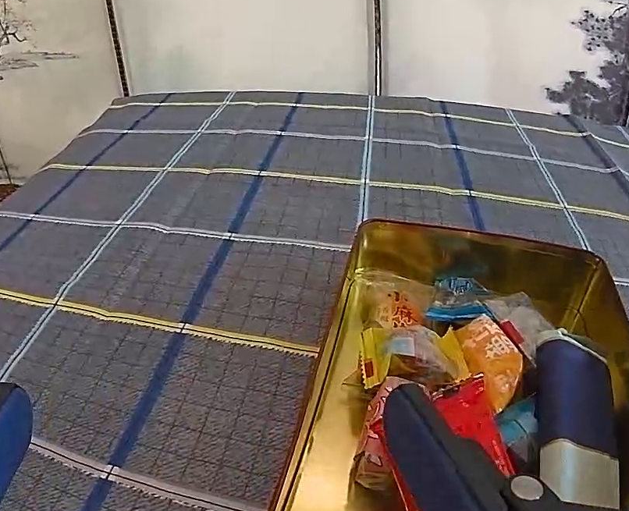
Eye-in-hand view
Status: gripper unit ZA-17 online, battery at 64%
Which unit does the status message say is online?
ZA-17

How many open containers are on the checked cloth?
Just one

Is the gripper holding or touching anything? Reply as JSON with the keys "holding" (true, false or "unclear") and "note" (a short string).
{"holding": "unclear", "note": "One finger is over the wrapped items, but it isn't clear whether it touches any; nothing is seen gripped between the fingers."}

Taking depth into account, what's the distance between the spot at x=550, y=12 and the plaid-clothed counter at x=132, y=272 in millimeters? A rough figure will do. Reply in plain English.
Close to 770 millimetres.

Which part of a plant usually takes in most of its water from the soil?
The roots

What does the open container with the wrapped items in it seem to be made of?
It seems to be made of shiny, gold-coloured metal.

The spot at x=526, y=150 is how far from the camera in millimeters? A rough figure will do. Reply in plain English.
It's about 530 millimetres away.

